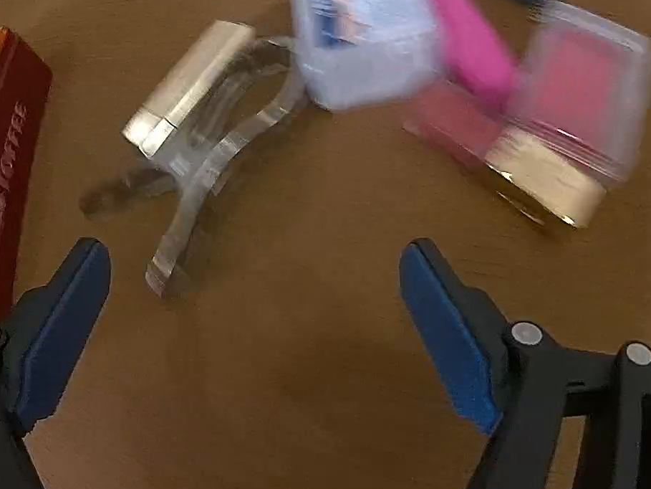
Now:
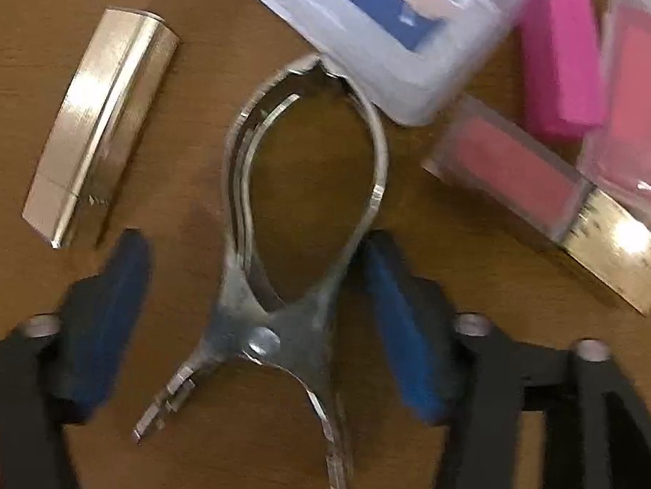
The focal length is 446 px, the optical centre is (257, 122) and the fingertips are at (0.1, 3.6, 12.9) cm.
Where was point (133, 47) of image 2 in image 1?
[226, 43]
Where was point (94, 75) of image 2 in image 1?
[194, 58]
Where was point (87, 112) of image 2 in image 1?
[184, 77]
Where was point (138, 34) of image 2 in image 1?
[232, 35]
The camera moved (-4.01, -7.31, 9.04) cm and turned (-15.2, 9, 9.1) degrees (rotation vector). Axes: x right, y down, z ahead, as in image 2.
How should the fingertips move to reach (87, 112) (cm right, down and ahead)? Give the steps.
In image 1: (184, 77)
Lens distortion: small
Without the rotation = (184, 77) rotated by (15.2, -9, -9.1) degrees = (85, -33)
Parallax in y = -33 - 112 = -145 px
Pixels from centre = -33 - 122 = -155 px
Depth = (focal length · move down - pixels from centre · move ahead) / parallax = (446 · (-7.31) - (-155) · 9.04) / (-145) = (-3260.26 - (-1401.2)) / (-145) = -1859.06 / (-145) = 12.8 cm
Right of the camera ≈ -5.1 cm
Down from the camera ≈ -0.3 cm
Offset = (right, down, depth) - fingertips = (-5.1, -0.3, 12.8) - (0.1, 3.6, 12.9) = (-5.2, -3.9, -0.1) cm
Is that point where the fingertips would close? no
